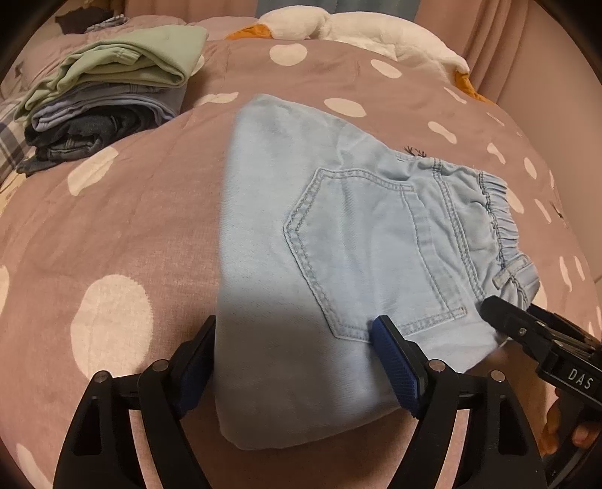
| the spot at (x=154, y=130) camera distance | 7.9 inches |
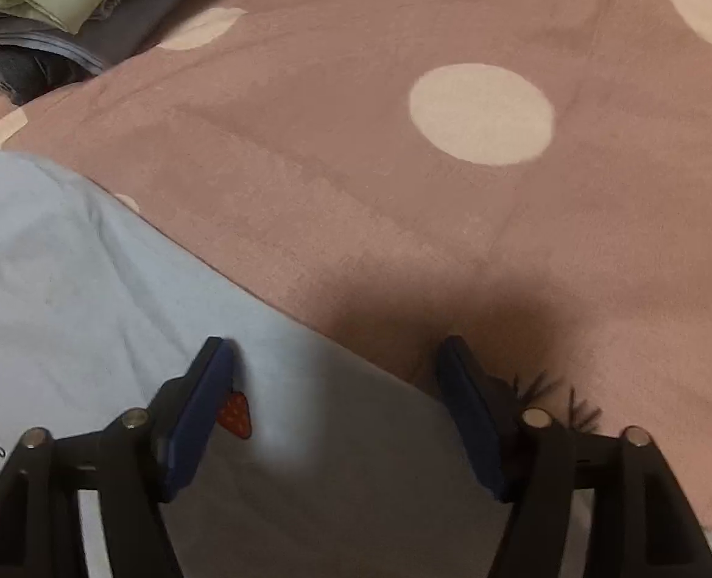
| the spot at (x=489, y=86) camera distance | 5.8 inches |
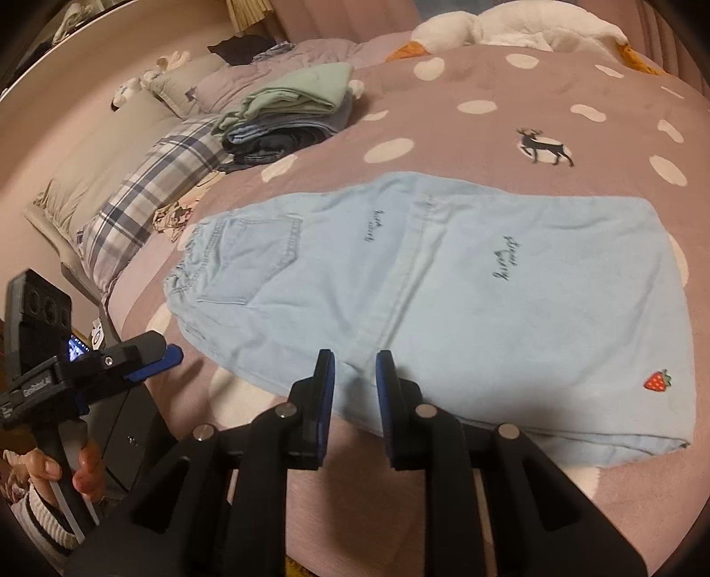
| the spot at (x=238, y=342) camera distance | 7.9 inches |
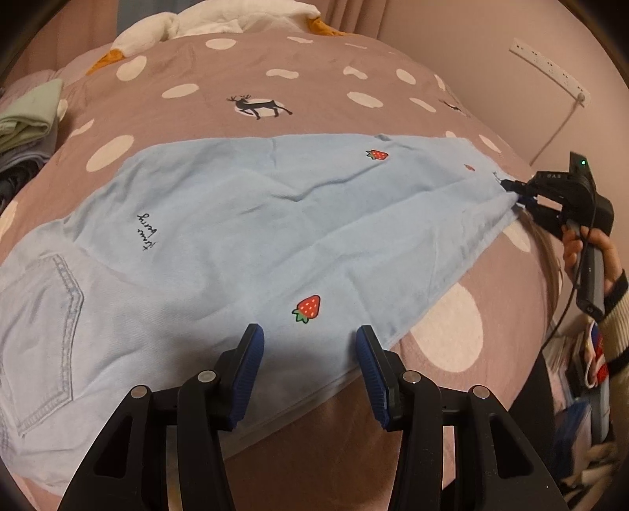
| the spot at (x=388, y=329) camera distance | 5.1 inches |
